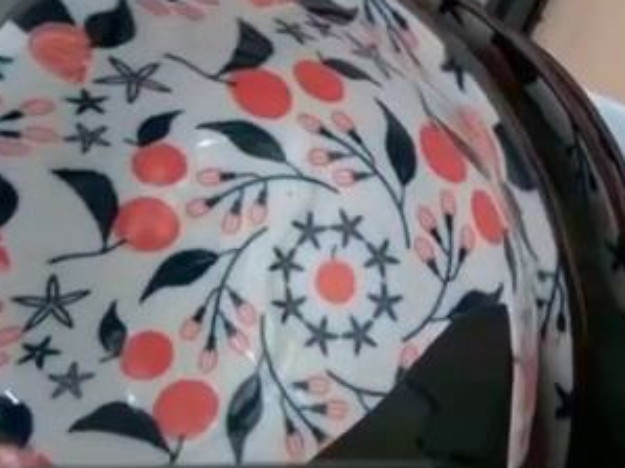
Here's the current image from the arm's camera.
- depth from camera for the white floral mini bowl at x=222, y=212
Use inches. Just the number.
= 6.3
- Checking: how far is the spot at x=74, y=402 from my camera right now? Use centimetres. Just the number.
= 16.2
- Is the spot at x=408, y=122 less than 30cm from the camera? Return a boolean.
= true
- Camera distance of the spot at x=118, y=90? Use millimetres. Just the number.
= 150
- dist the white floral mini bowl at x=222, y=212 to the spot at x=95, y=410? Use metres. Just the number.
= 0.051
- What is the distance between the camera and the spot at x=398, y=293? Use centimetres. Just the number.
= 13.6
